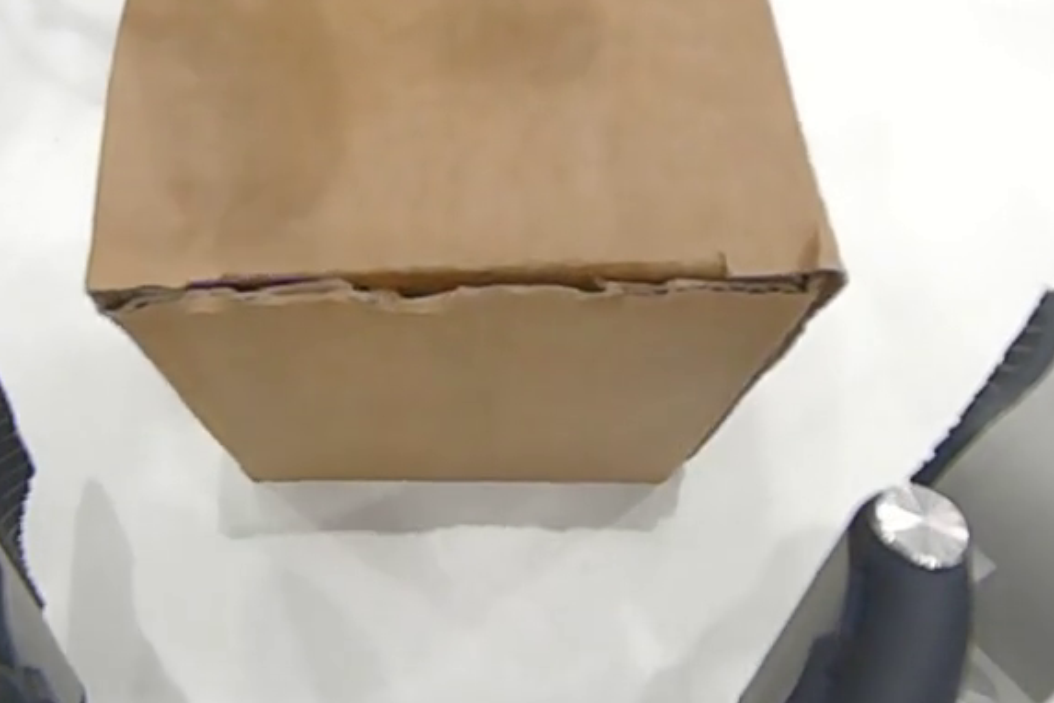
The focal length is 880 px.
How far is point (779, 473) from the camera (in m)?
0.164
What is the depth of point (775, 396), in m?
0.171
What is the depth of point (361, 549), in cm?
16.2
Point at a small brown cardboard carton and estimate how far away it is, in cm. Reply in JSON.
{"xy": [455, 166], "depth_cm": 9.6}
